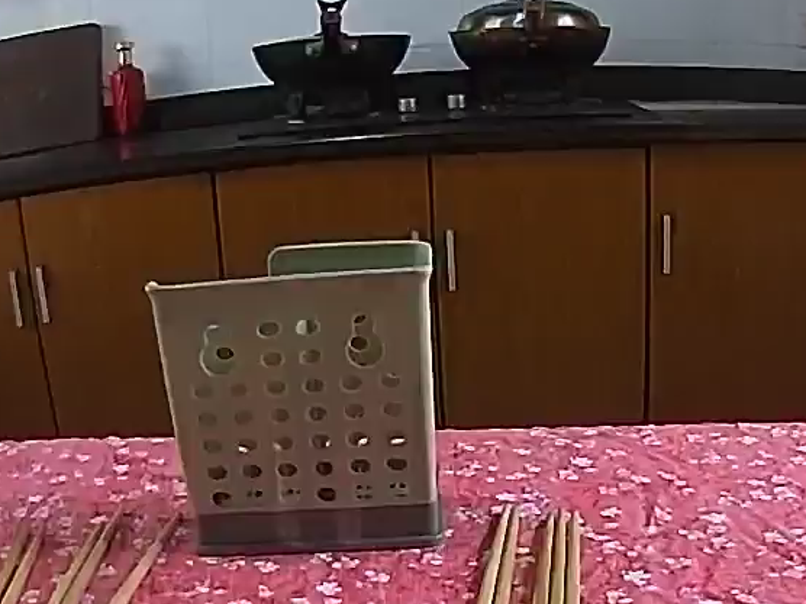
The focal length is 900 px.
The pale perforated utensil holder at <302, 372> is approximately 13.0 centimetres in width.
